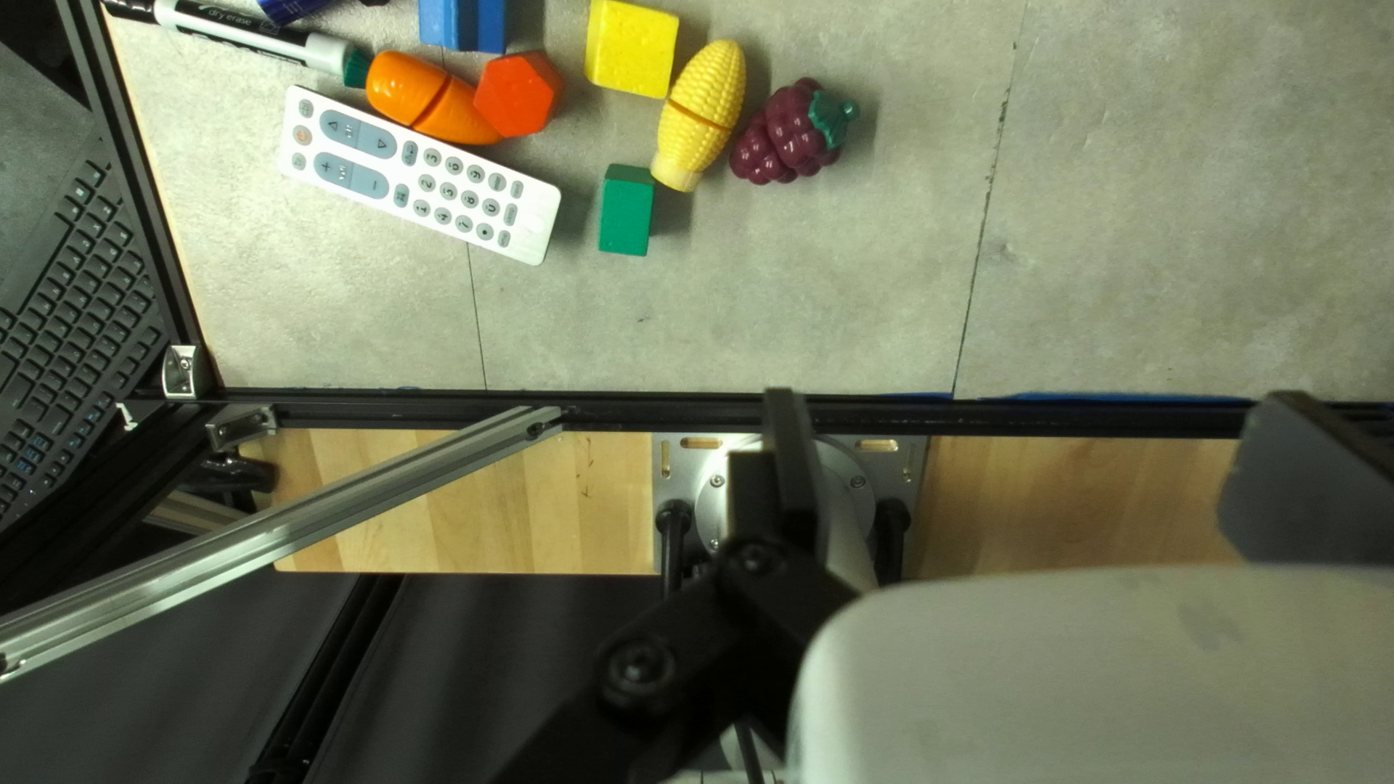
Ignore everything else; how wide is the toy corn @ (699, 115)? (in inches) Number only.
1.4
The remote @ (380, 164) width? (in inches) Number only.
1.8
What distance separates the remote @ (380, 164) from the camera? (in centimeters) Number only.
41.8
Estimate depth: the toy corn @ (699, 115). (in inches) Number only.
15.4
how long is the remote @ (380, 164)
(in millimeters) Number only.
149
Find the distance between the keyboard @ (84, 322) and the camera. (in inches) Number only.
19.0
